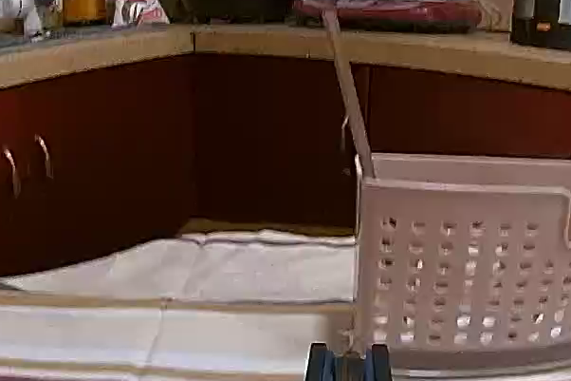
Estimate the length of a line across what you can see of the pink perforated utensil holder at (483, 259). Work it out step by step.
True size: about 15.4 cm
Edge pixels: (481, 370), (487, 158)
Apparent size = sqrt((487 - 481)^2 + (370 - 158)^2) = 212 px
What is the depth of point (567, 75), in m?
0.73
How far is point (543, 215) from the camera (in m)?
0.36
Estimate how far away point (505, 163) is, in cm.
41.5
